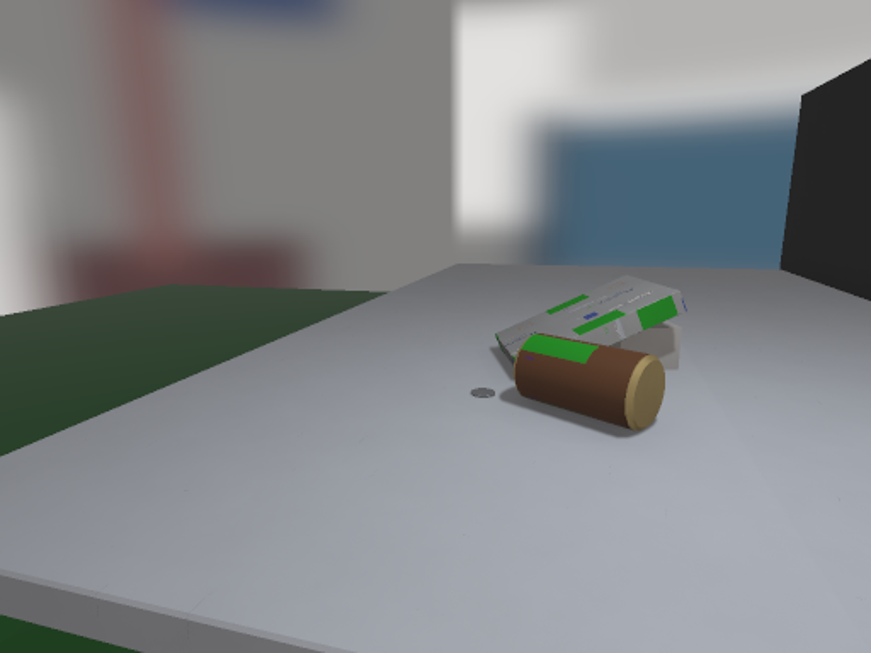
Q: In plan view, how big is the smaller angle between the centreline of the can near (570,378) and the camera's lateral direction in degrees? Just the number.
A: 46
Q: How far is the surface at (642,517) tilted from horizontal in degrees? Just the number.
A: 0
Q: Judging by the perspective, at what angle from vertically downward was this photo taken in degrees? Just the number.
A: 77
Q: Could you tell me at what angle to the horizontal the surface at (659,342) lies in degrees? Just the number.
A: 90
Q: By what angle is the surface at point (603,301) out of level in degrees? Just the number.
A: 23
